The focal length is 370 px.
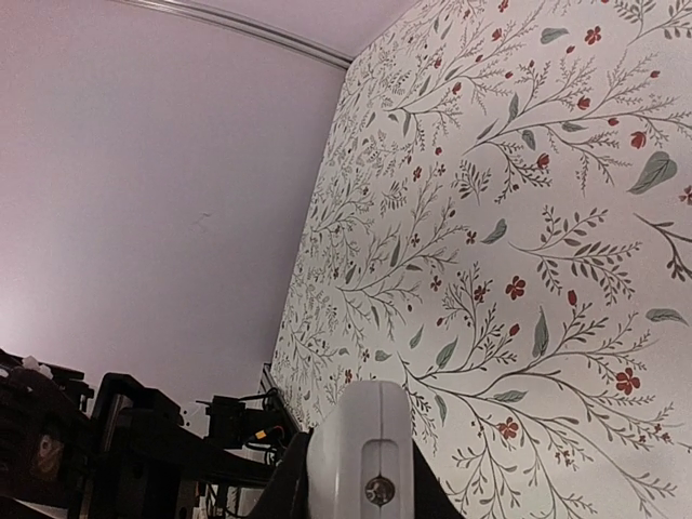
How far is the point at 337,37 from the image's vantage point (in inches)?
28.12

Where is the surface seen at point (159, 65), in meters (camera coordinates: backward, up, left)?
(-0.653, 0.417, 0.408)

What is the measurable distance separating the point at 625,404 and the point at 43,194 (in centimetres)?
91.8

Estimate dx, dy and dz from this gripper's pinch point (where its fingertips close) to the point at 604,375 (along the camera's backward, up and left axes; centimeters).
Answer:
(-6.7, -1.1, -13.8)

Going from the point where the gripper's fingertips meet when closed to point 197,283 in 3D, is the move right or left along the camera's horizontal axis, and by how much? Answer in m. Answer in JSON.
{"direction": "left", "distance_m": 0.318}

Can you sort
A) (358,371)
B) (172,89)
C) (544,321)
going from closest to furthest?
(544,321) < (358,371) < (172,89)

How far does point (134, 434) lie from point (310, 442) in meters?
0.095

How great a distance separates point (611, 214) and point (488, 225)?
109 millimetres

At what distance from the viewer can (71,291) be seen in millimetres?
625

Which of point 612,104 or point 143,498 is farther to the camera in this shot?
point 612,104

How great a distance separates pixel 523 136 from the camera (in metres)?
0.256

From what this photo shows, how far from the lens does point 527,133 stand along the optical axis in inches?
9.95

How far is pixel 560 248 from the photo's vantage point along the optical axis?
0.686ft

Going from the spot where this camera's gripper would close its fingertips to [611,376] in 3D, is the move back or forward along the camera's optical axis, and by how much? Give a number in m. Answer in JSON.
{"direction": "forward", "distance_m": 0.063}

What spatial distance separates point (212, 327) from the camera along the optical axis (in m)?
0.750

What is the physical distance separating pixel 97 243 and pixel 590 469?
0.828 metres

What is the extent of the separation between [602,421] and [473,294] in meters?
0.143

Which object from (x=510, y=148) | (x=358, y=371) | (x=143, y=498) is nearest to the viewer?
(x=143, y=498)

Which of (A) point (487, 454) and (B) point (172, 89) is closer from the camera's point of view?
(A) point (487, 454)

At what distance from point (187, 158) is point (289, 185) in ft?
0.752

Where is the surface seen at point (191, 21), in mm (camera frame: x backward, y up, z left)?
(-666, 537, 353)

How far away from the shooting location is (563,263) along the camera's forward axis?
205mm

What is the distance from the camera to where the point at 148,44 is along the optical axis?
63.6cm

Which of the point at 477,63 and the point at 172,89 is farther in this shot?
the point at 172,89

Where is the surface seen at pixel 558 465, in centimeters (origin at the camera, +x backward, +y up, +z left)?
(-16.7, -12.1, -12.2)

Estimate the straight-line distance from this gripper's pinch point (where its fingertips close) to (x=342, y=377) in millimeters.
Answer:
363

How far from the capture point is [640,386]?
5.47 inches
